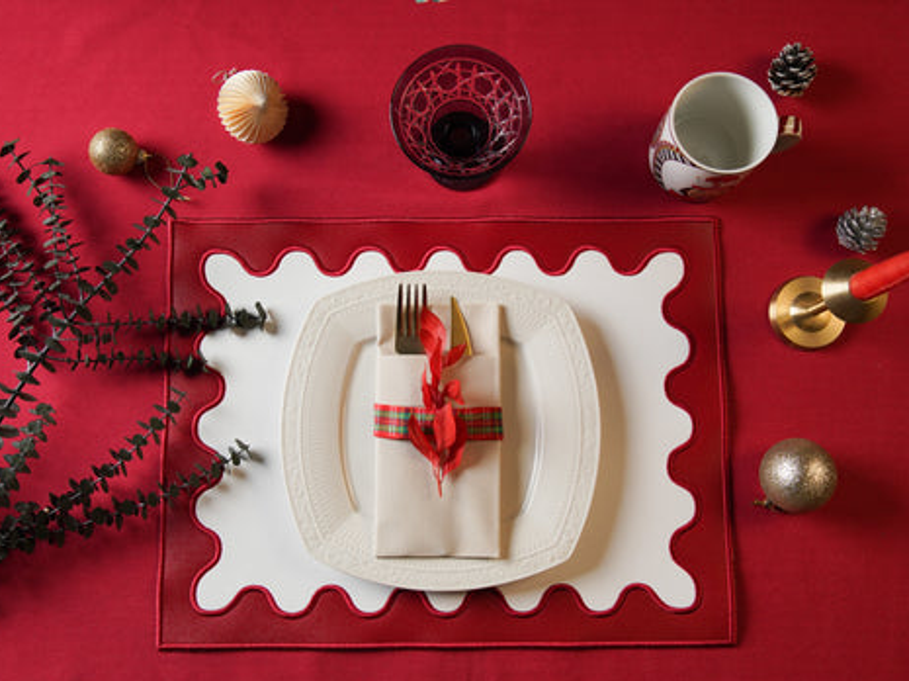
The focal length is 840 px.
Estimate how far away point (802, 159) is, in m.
0.700
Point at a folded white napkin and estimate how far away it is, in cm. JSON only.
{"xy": [415, 472], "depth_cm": 63.1}
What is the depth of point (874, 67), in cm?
70.3
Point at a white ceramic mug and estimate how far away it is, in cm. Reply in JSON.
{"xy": [716, 136], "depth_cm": 67.1}
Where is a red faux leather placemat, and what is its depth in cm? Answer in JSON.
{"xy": [479, 605], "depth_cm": 65.6}
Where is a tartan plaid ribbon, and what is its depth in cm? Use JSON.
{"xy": [425, 415], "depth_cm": 62.3}
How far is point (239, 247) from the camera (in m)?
0.683
